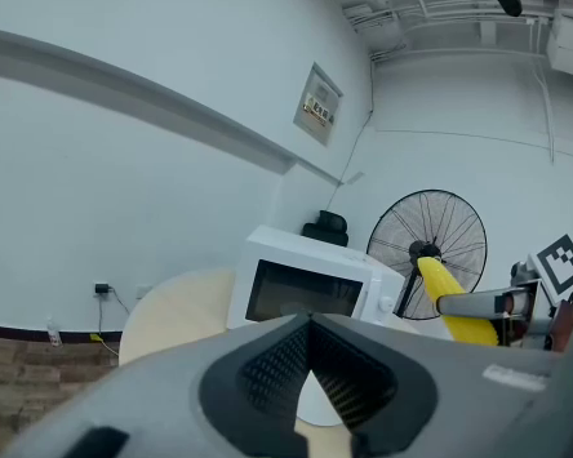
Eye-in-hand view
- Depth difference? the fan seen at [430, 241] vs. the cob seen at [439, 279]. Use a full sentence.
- The fan seen at [430, 241] is more remote from the camera than the cob seen at [439, 279] by 77 centimeters.
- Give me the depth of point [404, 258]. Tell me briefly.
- From the lens, point [404, 258] is about 105 centimeters away.
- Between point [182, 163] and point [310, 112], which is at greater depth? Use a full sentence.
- Of point [182, 163] and point [310, 112], the one sitting further away is point [310, 112].
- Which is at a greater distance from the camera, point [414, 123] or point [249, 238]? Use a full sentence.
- Given point [414, 123] and point [249, 238], the farther one from the lens is point [414, 123].
